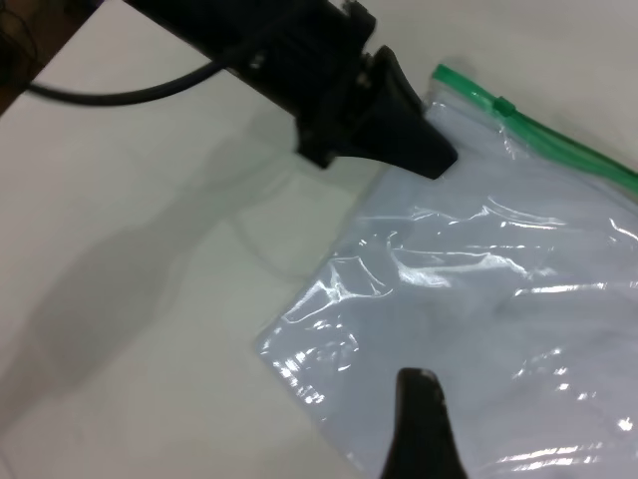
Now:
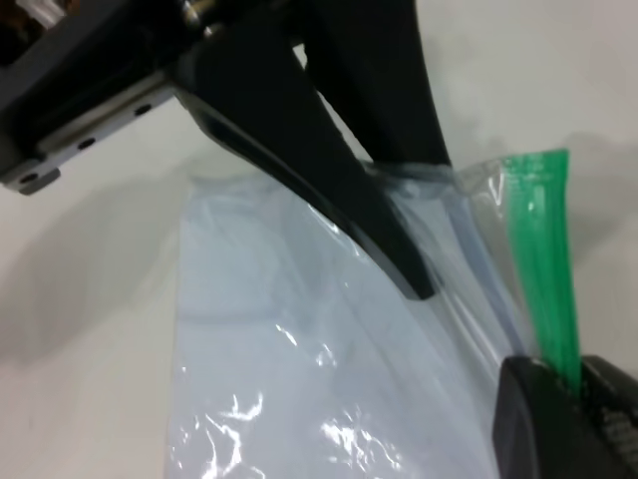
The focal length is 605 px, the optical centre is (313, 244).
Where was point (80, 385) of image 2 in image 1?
[136, 387]
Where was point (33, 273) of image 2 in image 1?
[62, 324]
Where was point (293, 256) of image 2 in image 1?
[286, 246]
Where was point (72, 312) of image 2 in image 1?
[110, 340]
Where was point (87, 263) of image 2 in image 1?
[112, 302]
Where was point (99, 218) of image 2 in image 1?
[111, 266]
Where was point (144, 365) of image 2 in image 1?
[188, 355]
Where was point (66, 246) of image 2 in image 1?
[88, 295]
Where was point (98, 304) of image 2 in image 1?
[132, 327]
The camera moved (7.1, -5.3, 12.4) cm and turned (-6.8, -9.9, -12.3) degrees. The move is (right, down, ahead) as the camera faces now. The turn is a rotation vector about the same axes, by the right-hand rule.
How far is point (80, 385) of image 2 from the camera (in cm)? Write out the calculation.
Match in image 1: (136, 387)
Lens distortion: small
Without the rotation = (136, 387) rotated by (6.8, 9.9, 12.3) degrees = (229, 282)
Shift in x = 229 - 80 = 149 px
Pixels from centre = 229 - 313 = -84 px
Depth = (focal length * move right - pixels from centre * move ahead) / shift = (605 * 7.1 - (-84) * 12.4) / 149 = (4295.5 - (-1041.6)) / 149 = 5337.1 / 149 = 35.8 cm
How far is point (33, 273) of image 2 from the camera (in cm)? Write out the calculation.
Match in image 1: (62, 324)
Lens distortion: small
Without the rotation = (62, 324) rotated by (6.8, 9.9, 12.3) degrees = (174, 209)
Shift in x = 174 - 33 = 141 px
Pixels from centre = 174 - 313 = -139 px
Depth = (focal length * move right - pixels from centre * move ahead) / shift = (605 * 7.1 - (-139) * 12.4) / 141 = (4295.5 - (-1723.6)) / 141 = 6019.1 / 141 = 42.7 cm
